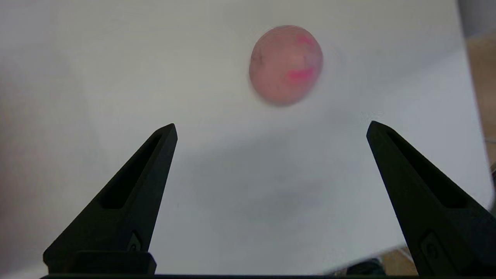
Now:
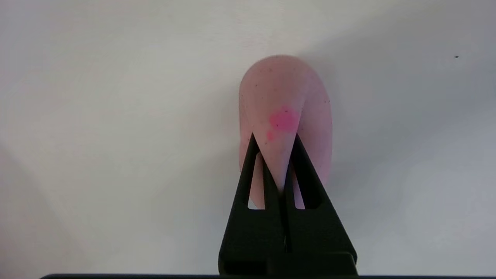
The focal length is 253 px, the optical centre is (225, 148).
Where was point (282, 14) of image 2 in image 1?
[241, 19]
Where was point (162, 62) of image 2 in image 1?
[166, 31]
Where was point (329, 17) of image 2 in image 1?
[269, 26]
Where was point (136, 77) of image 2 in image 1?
[149, 37]
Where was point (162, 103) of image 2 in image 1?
[161, 55]
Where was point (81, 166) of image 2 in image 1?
[98, 85]
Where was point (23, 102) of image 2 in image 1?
[73, 36]
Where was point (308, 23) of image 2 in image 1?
[256, 27]
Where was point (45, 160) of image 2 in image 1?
[74, 76]
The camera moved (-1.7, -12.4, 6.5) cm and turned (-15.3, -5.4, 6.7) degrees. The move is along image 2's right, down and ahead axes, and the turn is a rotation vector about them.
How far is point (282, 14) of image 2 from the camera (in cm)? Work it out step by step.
In image 1: (241, 19)
Lens distortion: too large to triangulate
Depth ≈ 15.6 cm
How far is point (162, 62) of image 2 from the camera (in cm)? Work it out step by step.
In image 1: (166, 31)
Lens distortion: small
With the camera's turn undone = (166, 31) rotated by (15.3, 5.4, -6.7) degrees = (163, -53)
Shift in y = -53 - 62 = -115 px
Pixels from centre = -53 - 148 = -201 px
Depth = (focal length × move down - pixels from centre × move ahead) / shift = (253 × (-12.4) - (-201) × 6.5) / (-115) = (-3137.2 - (-1306.5)) / (-115) = -1830.7 / (-115) = 15.9 cm
